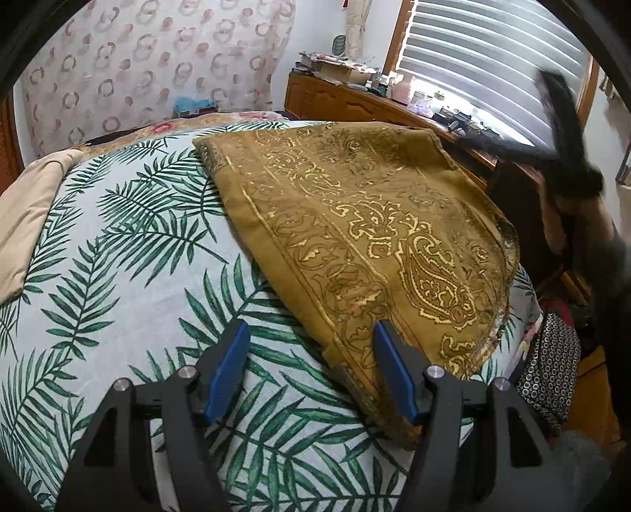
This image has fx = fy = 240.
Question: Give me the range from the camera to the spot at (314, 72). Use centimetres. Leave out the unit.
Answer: 156.5

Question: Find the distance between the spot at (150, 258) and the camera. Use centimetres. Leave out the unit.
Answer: 15.3

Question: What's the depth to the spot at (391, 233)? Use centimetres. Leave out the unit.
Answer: 16.4

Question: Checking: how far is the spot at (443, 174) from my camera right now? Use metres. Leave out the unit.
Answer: 0.279

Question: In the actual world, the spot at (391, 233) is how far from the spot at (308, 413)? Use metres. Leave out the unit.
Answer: 0.128

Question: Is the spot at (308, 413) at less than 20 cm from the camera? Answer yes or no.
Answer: yes

